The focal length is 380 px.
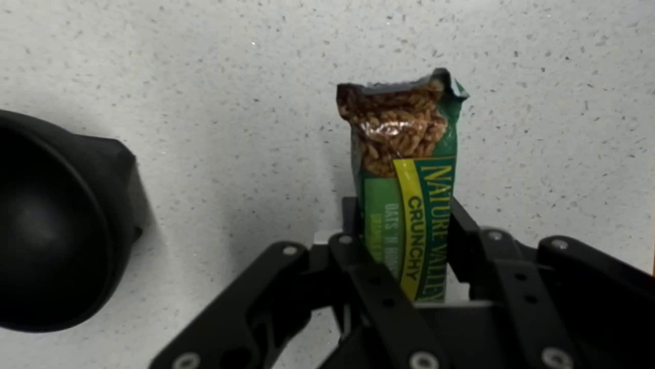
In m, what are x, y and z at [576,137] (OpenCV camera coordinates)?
(0.139, -0.027, 0.212)

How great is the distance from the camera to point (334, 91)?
0.699 ft

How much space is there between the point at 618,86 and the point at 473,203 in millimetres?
97

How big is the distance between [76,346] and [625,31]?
422 mm

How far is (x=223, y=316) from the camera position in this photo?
9.2 centimetres

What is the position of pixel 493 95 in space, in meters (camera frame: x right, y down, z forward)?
(0.091, -0.050, 0.208)

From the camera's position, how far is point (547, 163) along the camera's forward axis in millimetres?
218

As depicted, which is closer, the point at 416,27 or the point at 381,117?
the point at 381,117

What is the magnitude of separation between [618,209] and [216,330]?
0.241 metres

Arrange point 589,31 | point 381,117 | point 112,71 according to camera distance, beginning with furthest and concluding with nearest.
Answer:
point 112,71
point 589,31
point 381,117

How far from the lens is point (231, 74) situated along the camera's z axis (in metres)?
0.216

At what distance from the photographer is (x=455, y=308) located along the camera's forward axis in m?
0.098

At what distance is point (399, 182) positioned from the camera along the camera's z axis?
0.136 meters

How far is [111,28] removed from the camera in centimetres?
21.4

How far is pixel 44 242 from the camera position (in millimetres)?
229

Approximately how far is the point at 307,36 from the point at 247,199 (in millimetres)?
105

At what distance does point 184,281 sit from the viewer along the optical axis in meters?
0.266

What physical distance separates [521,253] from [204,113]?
0.602ft

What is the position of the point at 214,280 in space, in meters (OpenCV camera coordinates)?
(-0.081, 0.067, 0.263)

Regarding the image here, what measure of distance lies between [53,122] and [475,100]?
0.257m

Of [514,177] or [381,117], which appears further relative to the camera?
[514,177]

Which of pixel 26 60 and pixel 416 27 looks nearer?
pixel 416 27

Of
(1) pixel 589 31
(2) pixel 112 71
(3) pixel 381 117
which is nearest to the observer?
(3) pixel 381 117
